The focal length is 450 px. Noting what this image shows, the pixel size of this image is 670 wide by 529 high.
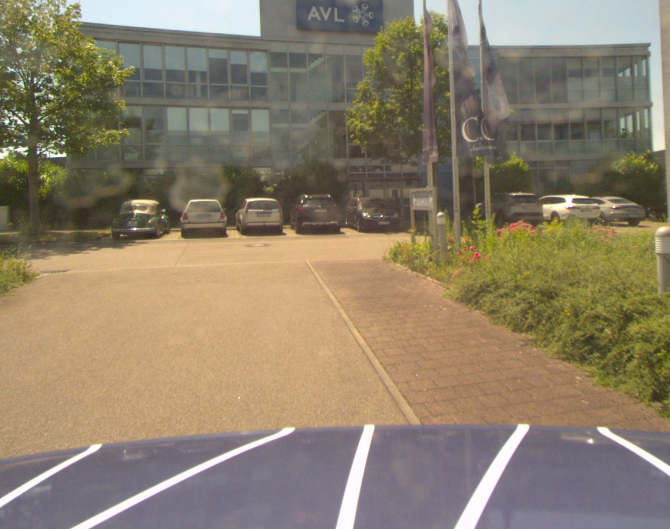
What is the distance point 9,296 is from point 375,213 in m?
13.5

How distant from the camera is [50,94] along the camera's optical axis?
53.8 ft

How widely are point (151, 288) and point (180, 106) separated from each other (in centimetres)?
2041

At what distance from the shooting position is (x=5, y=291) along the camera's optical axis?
8544 millimetres

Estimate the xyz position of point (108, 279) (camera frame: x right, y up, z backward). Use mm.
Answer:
(-4523, -251, -9705)

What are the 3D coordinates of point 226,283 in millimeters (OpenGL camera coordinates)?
(-2053, -320, -9135)

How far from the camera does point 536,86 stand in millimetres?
28994

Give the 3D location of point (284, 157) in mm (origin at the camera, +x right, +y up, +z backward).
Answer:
(-3416, 7399, -30705)

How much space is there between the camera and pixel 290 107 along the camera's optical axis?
27730 millimetres

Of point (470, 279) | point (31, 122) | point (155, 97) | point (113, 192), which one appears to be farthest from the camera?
point (155, 97)

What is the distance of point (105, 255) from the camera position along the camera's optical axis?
46.1 feet

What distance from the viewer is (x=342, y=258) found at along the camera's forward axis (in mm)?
12809

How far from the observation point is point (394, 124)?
19614 millimetres

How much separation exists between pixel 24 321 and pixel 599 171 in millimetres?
29862

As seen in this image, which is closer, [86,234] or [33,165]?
[33,165]

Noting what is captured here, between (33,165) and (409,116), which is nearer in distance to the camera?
(33,165)

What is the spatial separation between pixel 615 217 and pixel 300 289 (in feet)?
59.9

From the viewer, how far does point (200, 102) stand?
1035 inches

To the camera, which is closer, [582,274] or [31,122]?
[582,274]

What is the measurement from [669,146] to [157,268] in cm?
1158

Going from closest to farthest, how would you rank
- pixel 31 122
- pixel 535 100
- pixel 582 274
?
1. pixel 582 274
2. pixel 31 122
3. pixel 535 100

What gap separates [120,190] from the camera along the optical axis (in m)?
22.2

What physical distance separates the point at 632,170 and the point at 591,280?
26.5 metres
